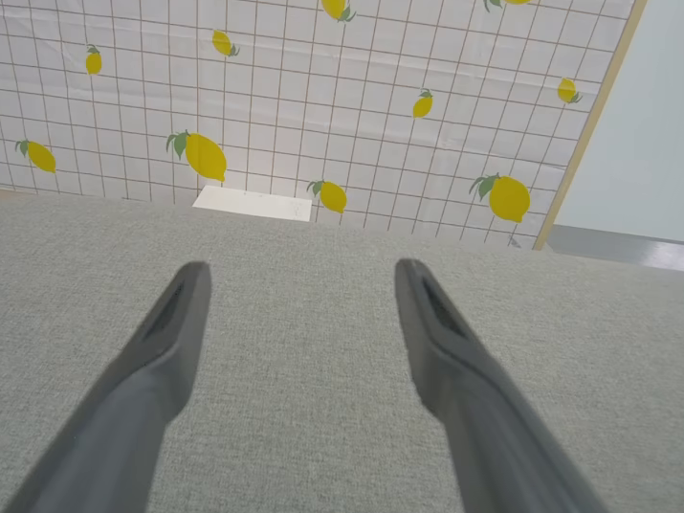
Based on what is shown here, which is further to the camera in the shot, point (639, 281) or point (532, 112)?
point (532, 112)

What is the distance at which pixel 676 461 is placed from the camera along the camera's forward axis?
0.812ft

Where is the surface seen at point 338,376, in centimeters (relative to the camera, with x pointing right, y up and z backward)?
(-0.3, -6.4, -25.6)

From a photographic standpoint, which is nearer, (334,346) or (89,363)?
(89,363)

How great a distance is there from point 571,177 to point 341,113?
425mm

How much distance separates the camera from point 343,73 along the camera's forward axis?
0.78 m

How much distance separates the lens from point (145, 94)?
790mm

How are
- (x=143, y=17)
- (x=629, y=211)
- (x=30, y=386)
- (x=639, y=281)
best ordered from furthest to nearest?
1. (x=629, y=211)
2. (x=143, y=17)
3. (x=639, y=281)
4. (x=30, y=386)

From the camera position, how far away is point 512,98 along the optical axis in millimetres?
808

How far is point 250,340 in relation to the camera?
0.27 meters

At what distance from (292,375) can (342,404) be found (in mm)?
30

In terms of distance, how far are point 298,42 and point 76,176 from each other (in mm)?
510

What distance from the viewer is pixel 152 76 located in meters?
0.77

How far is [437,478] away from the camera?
0.22 m

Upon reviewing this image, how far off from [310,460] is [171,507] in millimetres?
62

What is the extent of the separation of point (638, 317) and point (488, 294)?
105mm

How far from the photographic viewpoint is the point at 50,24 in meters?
0.72

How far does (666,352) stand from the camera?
32.0 cm

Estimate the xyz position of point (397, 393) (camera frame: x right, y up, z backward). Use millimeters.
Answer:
(28, -71, -252)

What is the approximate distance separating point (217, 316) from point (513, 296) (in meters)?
0.21

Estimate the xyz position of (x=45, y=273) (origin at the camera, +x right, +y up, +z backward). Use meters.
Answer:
(-0.197, -0.011, -0.291)

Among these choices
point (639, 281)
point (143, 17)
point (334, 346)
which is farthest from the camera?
point (143, 17)
